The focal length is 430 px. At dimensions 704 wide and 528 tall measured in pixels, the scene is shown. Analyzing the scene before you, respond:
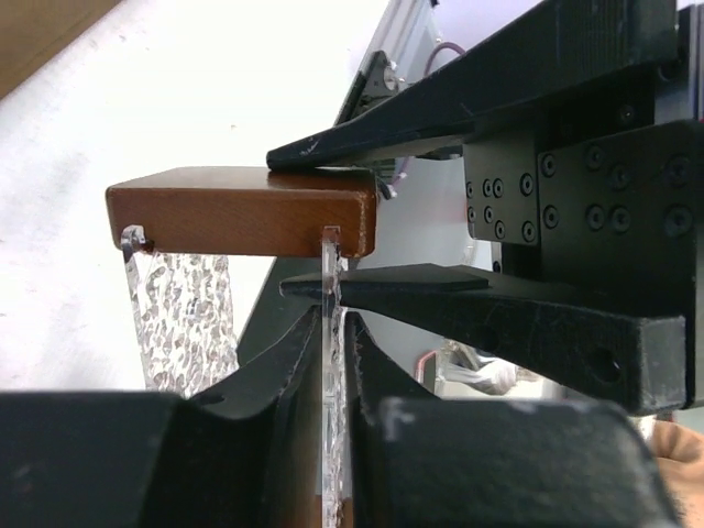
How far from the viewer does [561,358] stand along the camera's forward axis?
103 mm

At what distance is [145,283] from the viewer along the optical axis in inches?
4.79

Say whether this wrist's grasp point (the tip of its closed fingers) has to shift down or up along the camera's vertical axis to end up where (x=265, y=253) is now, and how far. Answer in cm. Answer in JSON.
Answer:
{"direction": "up", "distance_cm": 2.1}

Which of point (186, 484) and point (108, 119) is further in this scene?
point (108, 119)

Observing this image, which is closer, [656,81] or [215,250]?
[656,81]

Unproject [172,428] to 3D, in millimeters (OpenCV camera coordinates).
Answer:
(-16, 14, 39)

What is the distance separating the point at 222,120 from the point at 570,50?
307 mm

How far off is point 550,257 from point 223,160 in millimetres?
290

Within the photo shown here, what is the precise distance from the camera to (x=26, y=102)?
23.3 cm

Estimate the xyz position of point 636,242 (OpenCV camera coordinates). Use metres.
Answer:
(0.065, -0.006, 0.097)

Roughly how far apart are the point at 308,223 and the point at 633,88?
0.277 ft

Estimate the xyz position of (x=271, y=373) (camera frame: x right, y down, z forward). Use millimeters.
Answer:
(-16, 22, 89)

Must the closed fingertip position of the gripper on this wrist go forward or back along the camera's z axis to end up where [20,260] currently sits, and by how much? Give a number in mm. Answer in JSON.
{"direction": "forward", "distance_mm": 87}

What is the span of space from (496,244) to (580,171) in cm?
5.4

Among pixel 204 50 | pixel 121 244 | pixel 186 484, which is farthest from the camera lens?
pixel 204 50

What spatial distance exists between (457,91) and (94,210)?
24.4 cm

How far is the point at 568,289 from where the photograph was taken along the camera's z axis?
11.5 cm

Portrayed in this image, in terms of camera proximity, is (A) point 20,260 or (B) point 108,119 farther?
(B) point 108,119

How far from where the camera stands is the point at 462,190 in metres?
0.887

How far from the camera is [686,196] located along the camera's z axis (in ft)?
0.275

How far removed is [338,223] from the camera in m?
0.116

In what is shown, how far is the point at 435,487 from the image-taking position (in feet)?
0.101

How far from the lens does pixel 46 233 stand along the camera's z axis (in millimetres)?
246

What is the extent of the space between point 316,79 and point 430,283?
37.9cm

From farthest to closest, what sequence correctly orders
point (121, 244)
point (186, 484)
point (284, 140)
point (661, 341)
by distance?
point (284, 140)
point (121, 244)
point (661, 341)
point (186, 484)

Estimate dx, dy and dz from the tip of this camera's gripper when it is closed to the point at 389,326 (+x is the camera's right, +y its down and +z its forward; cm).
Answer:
(6.5, 6.8, 49.9)

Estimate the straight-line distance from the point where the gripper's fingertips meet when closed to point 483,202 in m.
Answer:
0.070
